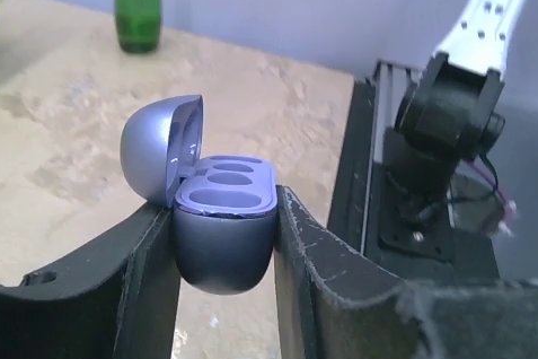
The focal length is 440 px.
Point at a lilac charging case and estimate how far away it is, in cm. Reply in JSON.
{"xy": [221, 199], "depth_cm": 11.7}
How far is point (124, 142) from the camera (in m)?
0.114
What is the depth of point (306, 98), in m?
0.621
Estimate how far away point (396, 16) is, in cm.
67.4
